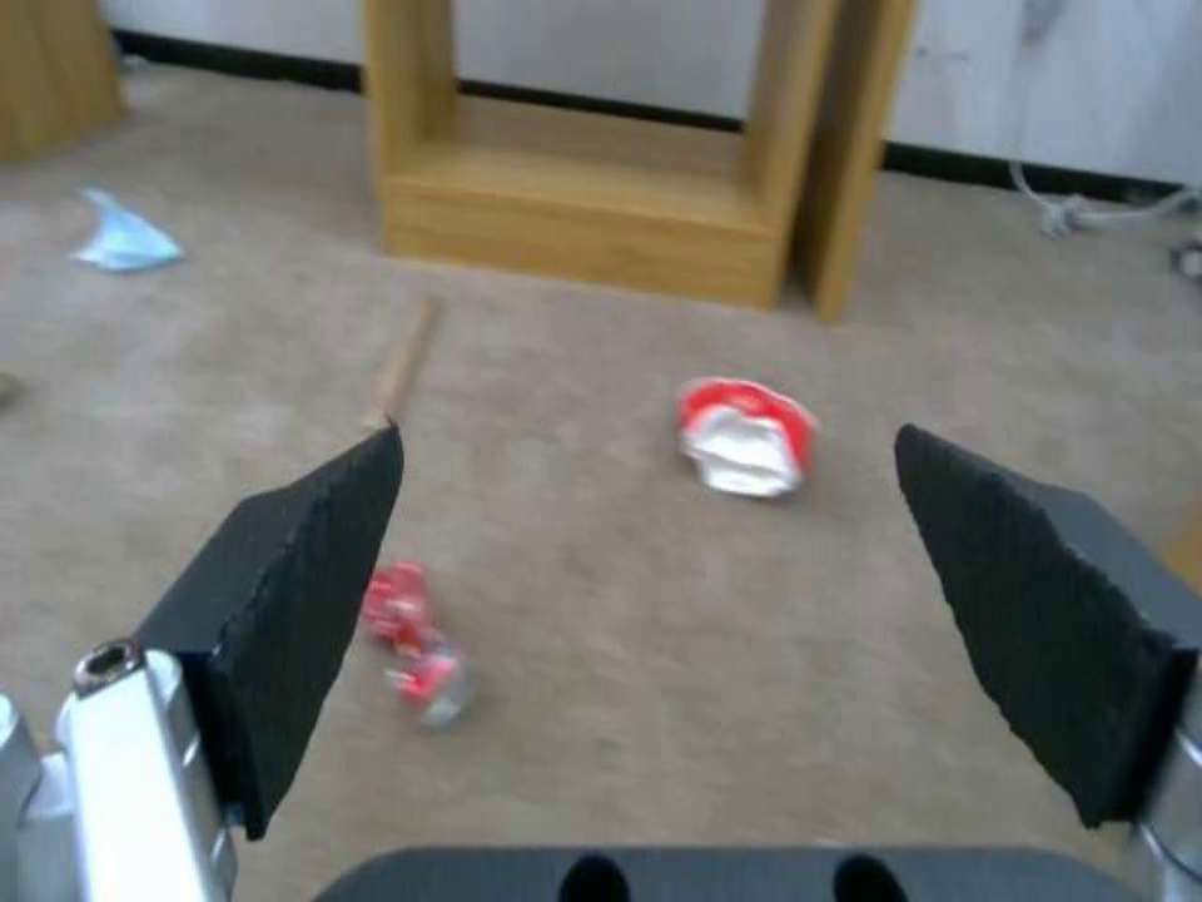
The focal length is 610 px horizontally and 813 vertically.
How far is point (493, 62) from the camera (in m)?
1.40
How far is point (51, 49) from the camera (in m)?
1.05
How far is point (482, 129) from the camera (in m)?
1.05
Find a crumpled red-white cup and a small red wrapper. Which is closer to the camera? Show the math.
Crumpled red-white cup: at (746, 440), depth ≈ 63.3 cm
Small red wrapper: at (408, 633), depth ≈ 48.2 cm
Compare the depths: 48.2 < 63.3
Answer: small red wrapper
